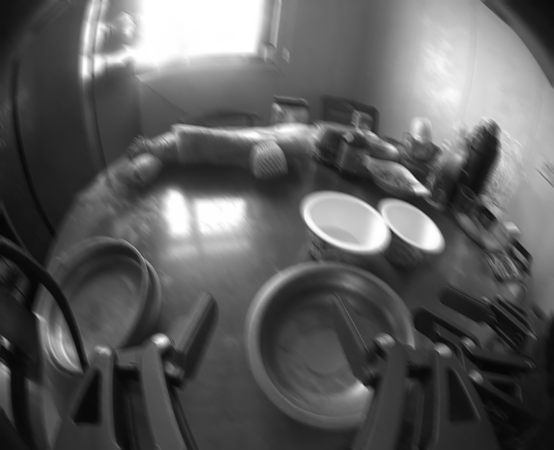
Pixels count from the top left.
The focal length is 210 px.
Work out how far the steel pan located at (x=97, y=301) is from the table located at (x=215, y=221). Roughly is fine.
My estimate is 8 in.
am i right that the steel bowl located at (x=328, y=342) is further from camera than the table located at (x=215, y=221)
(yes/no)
no
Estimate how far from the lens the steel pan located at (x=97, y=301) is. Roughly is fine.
6 in, roughly.
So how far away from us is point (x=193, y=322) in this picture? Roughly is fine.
Close to 3 in.
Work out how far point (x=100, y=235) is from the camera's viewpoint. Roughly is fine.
Depth: 10 in.
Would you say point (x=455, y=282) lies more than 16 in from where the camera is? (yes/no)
no
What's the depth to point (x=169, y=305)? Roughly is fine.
Maybe 8 in.
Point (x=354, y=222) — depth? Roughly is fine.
11 in, roughly.
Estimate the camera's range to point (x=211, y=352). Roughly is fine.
Point (x=211, y=352) sits about 7 in away.
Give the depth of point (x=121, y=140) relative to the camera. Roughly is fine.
Roughly 31 in.
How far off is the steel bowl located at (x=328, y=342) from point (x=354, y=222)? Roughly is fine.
Best guess: 7 in.
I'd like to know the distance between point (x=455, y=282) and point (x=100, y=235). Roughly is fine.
Just about 22 in.
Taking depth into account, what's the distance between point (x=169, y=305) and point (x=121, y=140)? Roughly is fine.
Looks like 42 in.
